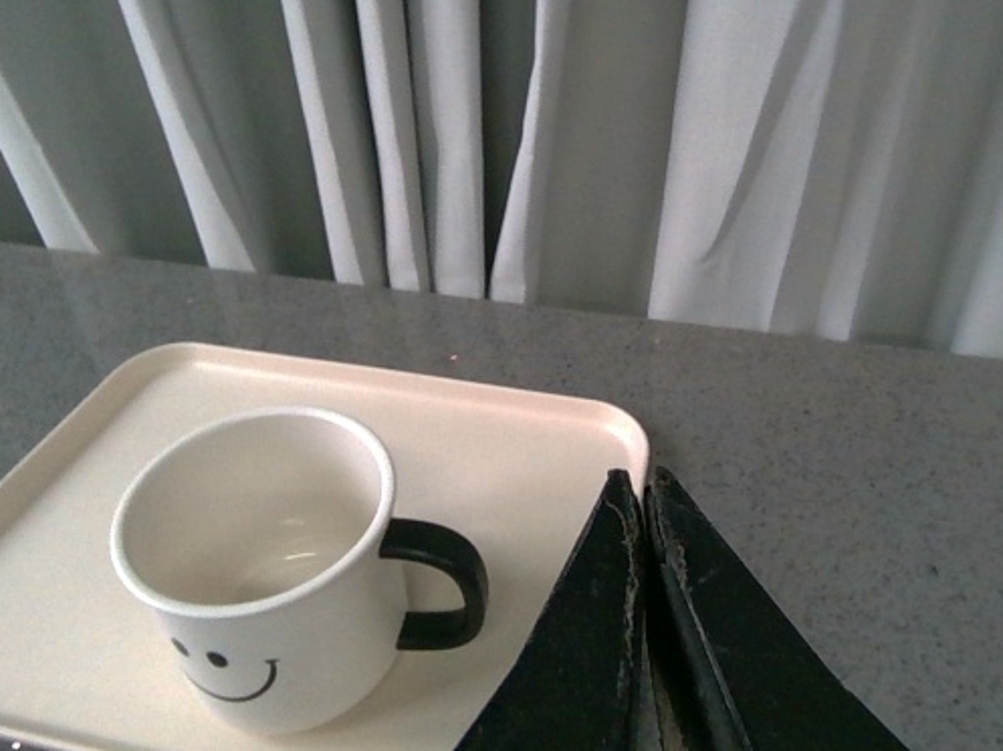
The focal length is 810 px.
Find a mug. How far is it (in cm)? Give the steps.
Location: (255, 535)
Opposite edges: (208, 426), (377, 684)
Span in the image = √((377 - 208)² + (684 - 426)²) = 308 px
Actual span ≈ 11.7 cm
Distance from the camera = focal length × actual span / span in the image = 810 × 11.7 / 308 = 30.8 cm
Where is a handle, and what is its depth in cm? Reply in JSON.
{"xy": [410, 540], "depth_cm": 27.8}
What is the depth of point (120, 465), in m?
0.41
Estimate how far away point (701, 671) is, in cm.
7.0
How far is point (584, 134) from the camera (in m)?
0.47
